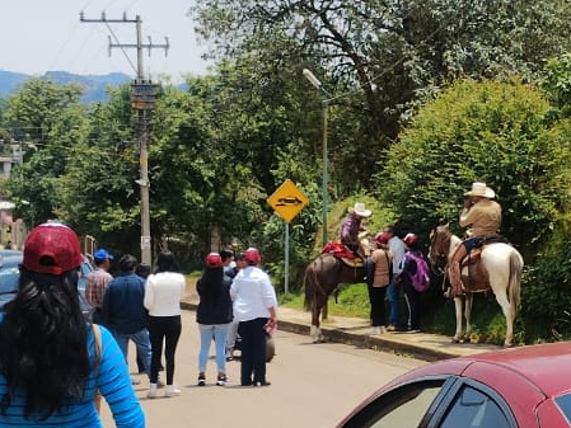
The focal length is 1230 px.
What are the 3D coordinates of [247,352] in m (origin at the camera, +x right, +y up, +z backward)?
(-0.48, -1.76, -15.73)

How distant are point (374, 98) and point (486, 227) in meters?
18.1

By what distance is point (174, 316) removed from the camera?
1519 cm

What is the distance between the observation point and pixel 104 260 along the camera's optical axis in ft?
52.3

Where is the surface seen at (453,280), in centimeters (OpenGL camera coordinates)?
(260, -102, -1894)

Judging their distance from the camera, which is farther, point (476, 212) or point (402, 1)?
point (402, 1)

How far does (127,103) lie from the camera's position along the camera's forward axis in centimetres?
5572

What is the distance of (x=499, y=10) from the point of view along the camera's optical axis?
34360mm

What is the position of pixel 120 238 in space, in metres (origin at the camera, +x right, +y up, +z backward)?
(-7.00, -1.05, -53.45)

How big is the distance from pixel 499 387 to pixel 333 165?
34867 millimetres

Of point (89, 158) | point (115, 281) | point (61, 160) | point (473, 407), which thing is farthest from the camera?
point (61, 160)

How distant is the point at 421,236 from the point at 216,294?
25.3ft

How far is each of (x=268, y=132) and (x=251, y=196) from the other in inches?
99.3

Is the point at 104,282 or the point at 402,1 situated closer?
the point at 104,282

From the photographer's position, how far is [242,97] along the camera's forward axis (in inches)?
1475

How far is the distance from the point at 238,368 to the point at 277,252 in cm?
2057

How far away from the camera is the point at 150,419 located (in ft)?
44.0

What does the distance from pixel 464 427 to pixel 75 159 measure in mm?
53088

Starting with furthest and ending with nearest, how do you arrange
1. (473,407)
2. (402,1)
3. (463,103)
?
(402,1)
(463,103)
(473,407)

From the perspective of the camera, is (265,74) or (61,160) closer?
(265,74)

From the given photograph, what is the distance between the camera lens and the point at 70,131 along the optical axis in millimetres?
73437

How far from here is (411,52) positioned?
3484 centimetres

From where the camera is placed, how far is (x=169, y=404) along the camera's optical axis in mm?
14473
